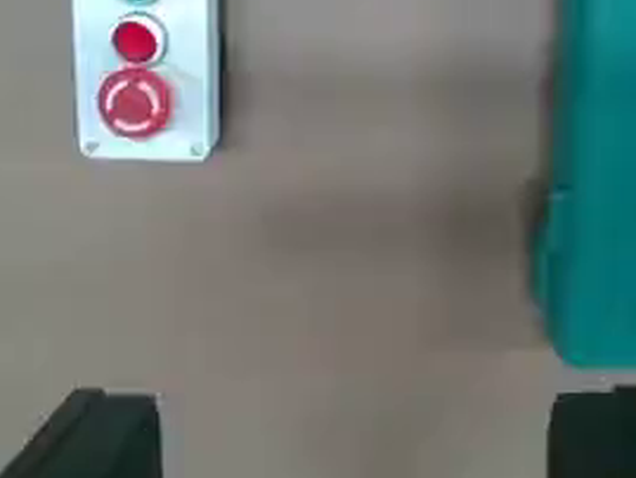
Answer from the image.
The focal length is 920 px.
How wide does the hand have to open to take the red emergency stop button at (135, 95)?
37mm

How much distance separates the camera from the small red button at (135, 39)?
479mm

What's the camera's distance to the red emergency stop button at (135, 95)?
479mm

